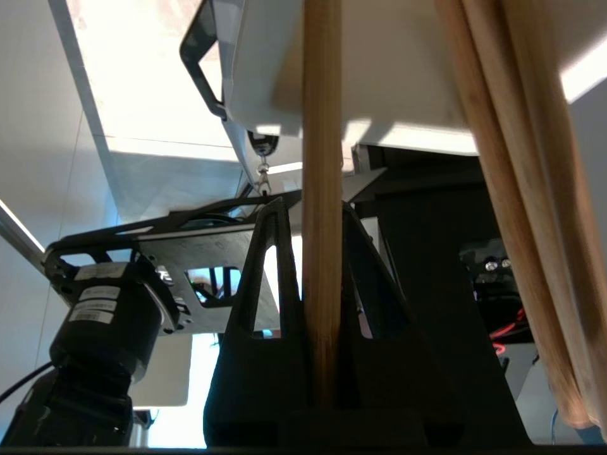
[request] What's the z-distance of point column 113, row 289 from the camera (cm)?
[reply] 35.6
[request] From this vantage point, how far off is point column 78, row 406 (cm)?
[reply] 30.0
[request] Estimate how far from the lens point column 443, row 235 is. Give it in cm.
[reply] 30.0
